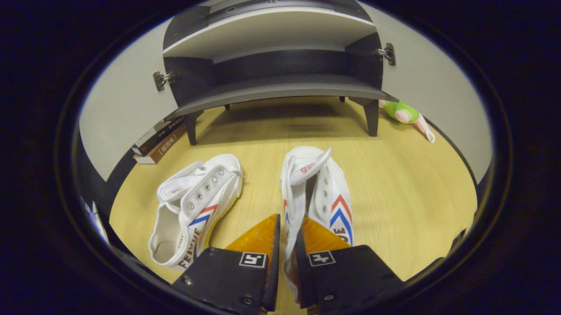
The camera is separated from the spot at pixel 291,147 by 27 cm.
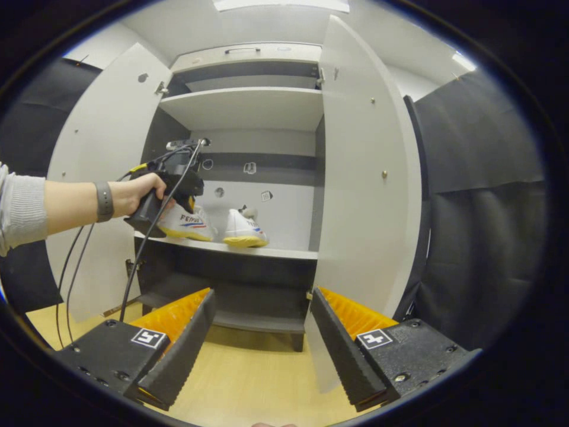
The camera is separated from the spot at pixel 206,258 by 60 cm.
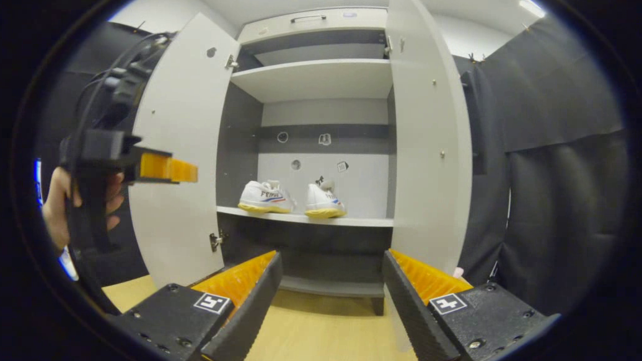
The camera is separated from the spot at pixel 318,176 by 71 cm.
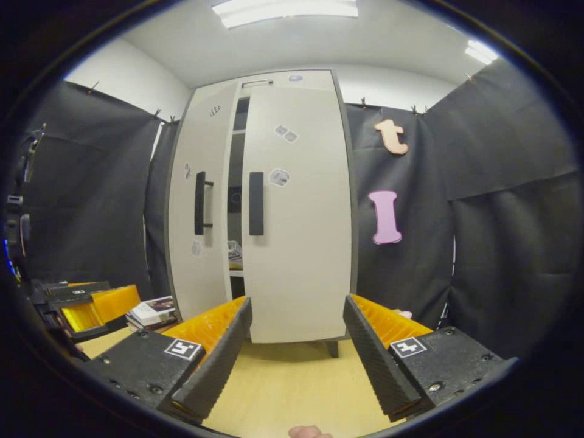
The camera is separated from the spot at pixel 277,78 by 52 cm.
